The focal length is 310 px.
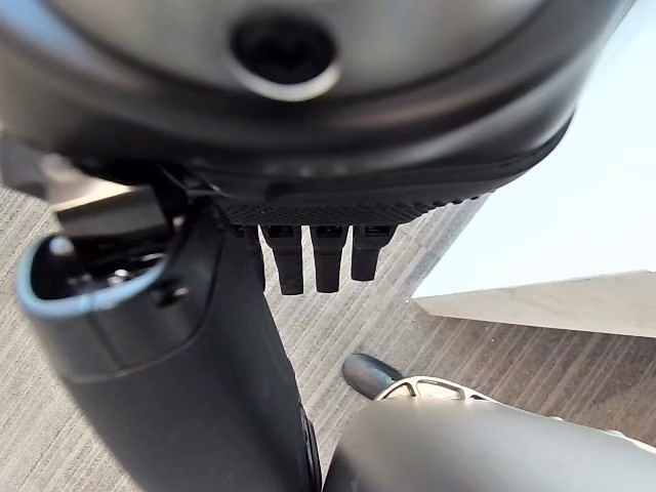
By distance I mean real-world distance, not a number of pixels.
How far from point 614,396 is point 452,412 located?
0.729 meters

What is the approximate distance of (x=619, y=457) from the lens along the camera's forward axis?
6.5 cm

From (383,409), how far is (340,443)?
0.068 ft

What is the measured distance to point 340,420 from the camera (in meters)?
0.626

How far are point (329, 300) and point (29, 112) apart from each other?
60.9 cm

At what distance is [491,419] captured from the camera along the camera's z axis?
90mm

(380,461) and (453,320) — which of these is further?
(453,320)

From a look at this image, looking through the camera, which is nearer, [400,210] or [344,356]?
[400,210]

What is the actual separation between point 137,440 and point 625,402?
82.6 cm

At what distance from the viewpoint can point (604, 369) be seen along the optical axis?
58.0 centimetres

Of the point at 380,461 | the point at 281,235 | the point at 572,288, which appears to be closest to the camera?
the point at 380,461

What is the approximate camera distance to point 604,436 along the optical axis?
0.086m

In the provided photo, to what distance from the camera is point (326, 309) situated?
640 mm

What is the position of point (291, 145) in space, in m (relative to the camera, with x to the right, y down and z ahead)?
(-0.006, -0.018, 0.051)

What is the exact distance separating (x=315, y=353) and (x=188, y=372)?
0.619 metres

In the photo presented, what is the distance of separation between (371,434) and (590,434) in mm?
61

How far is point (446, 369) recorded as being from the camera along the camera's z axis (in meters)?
0.610

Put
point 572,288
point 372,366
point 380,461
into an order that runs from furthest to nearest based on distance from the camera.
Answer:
point 372,366, point 572,288, point 380,461

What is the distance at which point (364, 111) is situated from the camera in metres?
0.048

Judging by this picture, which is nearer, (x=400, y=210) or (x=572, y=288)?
(x=400, y=210)

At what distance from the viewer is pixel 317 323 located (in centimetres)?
64.1

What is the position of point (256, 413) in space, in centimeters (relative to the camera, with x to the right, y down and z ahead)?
(-1.3, 2.9, 5.7)

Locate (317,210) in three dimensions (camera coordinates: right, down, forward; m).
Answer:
(-0.002, -0.011, 0.071)
